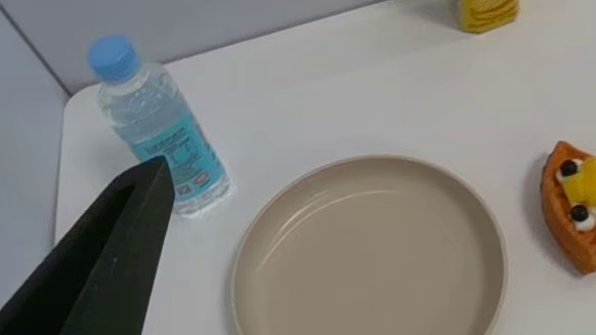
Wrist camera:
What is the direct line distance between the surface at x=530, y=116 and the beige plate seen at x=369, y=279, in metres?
around 0.214 metres
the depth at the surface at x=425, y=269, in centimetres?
around 51.2 centimetres
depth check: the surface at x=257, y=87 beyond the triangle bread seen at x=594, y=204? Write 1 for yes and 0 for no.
1
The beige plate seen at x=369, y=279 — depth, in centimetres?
around 52.1 centimetres
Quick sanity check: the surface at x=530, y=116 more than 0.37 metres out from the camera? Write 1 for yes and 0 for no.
1
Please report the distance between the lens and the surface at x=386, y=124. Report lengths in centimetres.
around 62.2 centimetres
